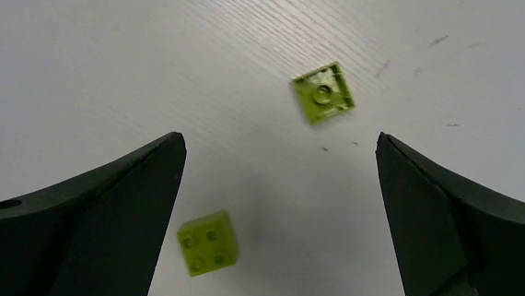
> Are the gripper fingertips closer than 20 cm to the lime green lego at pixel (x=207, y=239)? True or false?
True
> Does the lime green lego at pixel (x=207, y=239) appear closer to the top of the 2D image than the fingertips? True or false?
False
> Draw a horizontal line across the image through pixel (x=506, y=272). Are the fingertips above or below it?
Above
